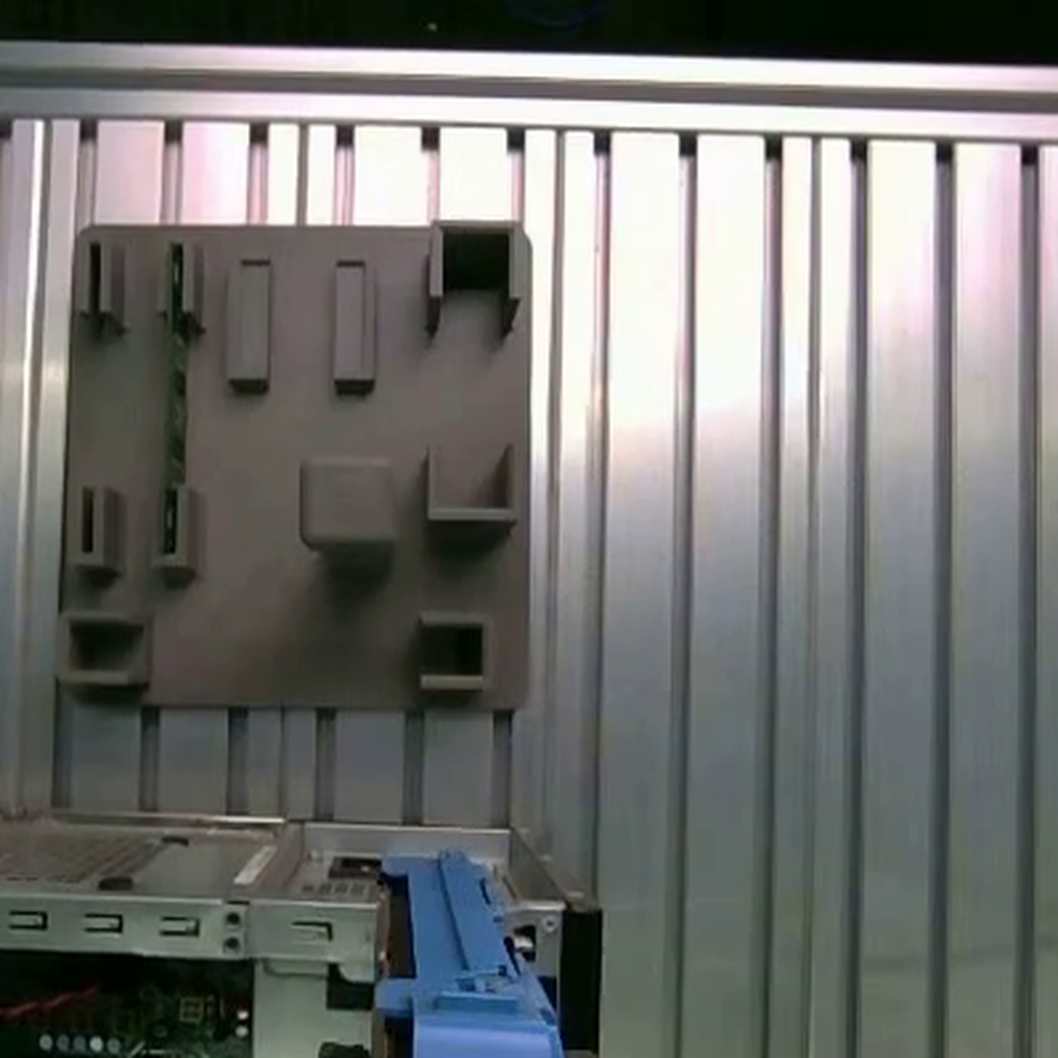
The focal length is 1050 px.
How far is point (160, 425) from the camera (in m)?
0.468
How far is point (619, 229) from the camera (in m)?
0.480
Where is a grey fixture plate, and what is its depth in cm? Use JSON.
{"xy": [353, 364], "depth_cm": 45.9}
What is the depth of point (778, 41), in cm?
128.4
